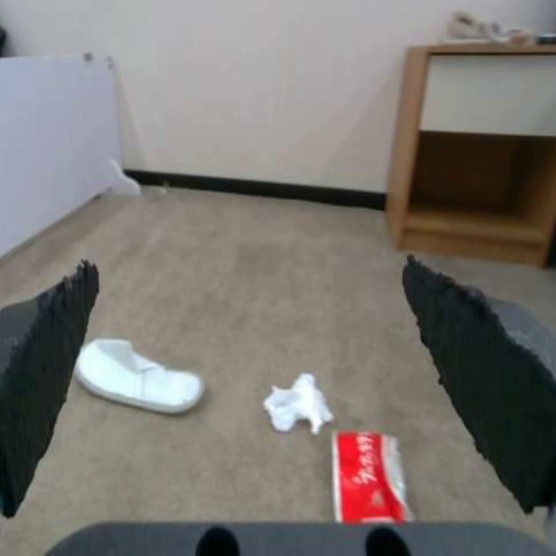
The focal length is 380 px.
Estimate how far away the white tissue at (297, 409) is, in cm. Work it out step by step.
True span ≈ 9.9 cm
Endpoints: (271, 421), (324, 397)
Apparent span = √((324 - 271)² + (421 - 397)²) = 58 px
Depth = focal length · true span / apparent span = 380 · 9.9 / 58 = 64.9 cm
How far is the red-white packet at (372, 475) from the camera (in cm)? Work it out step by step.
True span ≈ 9.2 cm
Endpoints: (332, 477), (403, 474)
Apparent span = √((403 - 332)² + (477 - 474)²) = 71 px
Depth = focal length · true span / apparent span = 380 · 9.2 / 71 = 49.2 cm
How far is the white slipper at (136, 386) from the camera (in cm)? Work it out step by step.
True span ≈ 8.4 cm
Endpoints: (130, 404), (147, 358)
Apparent span = √((147 - 130)² + (404 - 358)²) = 49 px
Depth = focal length · true span / apparent span = 380 · 8.4 / 49 = 65.1 cm
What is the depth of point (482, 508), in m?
0.510
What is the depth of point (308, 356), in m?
0.762
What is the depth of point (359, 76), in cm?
129.5
